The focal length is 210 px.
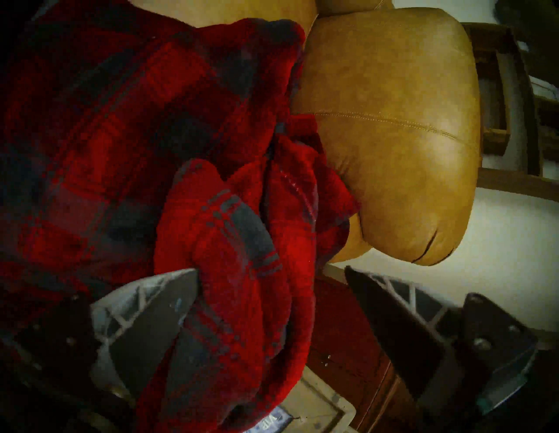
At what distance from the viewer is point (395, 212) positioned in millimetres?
481

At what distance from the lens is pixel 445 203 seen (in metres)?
0.44

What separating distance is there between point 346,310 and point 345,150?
982 mm

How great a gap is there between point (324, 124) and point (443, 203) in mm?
334

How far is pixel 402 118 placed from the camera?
45.0 cm

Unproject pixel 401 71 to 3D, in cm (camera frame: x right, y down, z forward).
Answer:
(30.3, -34.2, 45.4)

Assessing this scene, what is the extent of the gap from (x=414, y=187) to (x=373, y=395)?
3.757ft

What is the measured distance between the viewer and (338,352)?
112.2 centimetres

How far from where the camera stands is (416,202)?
0.45m

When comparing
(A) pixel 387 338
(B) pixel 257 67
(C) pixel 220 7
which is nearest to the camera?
(A) pixel 387 338

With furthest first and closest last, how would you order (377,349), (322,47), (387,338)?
(377,349) → (322,47) → (387,338)

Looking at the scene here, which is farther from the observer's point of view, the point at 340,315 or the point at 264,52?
the point at 340,315

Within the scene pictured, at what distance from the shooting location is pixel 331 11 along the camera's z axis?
0.57m

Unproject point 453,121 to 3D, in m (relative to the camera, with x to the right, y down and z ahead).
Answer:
(0.412, -0.213, 0.425)

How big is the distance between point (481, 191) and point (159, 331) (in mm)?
1630

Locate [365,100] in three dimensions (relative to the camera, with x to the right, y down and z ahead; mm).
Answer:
(211, -268, 477)

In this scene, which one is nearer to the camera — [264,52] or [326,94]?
[264,52]

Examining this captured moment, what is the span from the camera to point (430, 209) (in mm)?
446

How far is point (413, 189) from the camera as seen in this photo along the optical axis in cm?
45.4

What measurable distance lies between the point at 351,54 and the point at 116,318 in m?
0.67

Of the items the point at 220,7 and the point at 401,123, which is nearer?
the point at 220,7

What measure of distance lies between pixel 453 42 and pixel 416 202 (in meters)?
0.48

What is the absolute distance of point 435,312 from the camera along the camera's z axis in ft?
0.21
